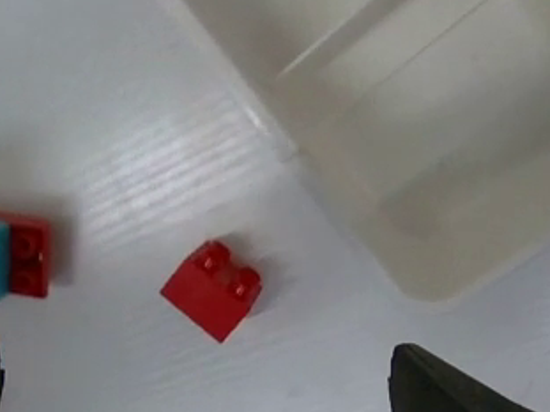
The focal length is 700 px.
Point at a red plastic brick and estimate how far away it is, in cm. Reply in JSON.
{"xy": [216, 290], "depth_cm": 26.5}
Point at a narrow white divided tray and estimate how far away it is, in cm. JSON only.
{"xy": [460, 80], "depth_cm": 25.4}
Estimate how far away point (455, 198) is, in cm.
26.4
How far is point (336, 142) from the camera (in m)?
0.268
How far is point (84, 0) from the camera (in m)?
0.279
